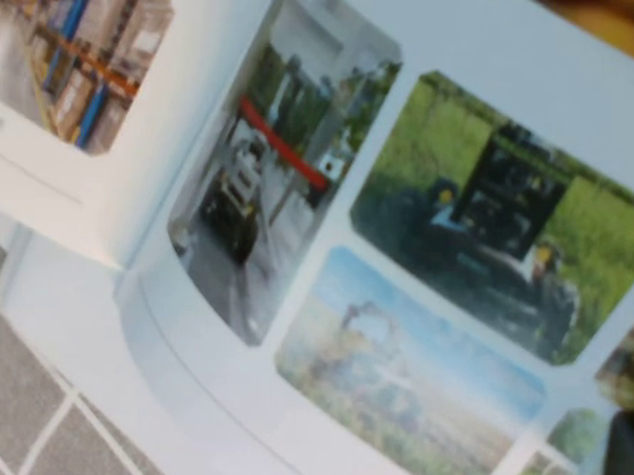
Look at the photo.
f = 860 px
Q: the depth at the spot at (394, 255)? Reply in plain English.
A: About 12.9 cm.
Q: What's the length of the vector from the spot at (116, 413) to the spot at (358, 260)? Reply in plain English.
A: ~12.0 cm
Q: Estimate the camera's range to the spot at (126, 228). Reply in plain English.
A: Its depth is about 20.1 cm.
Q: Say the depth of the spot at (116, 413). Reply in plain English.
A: It's roughly 22.8 cm from the lens.
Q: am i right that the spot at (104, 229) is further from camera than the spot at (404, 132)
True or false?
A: true
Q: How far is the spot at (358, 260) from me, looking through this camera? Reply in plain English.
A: I'd estimate 13.2 cm.
